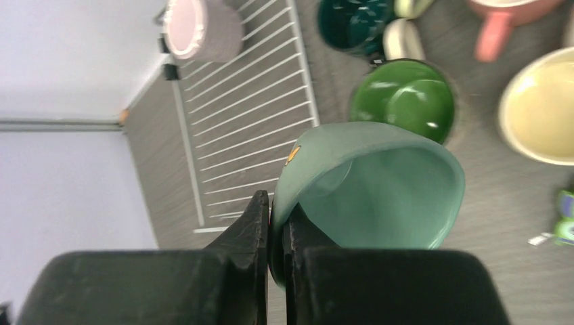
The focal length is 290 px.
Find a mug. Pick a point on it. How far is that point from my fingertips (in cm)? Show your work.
Where the fingertips would meet: pixel (277, 201), depth ≈ 14.9 cm
Mug: pixel (537, 107), depth ≈ 29.2 cm
Ahead = object depth − fingertip depth = 29.2 − 14.9 = 14.3 cm
Right of the fingertips ≈ 25.9 cm
Down from the fingertips ≈ -7.7 cm
Straight-line distance = √(ahead² + right² + down²) = √(14.3² + 25.9² + (-7.7)²) = 30.6 cm
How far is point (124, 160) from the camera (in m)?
0.931
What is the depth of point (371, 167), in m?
0.164
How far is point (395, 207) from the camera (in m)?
0.157
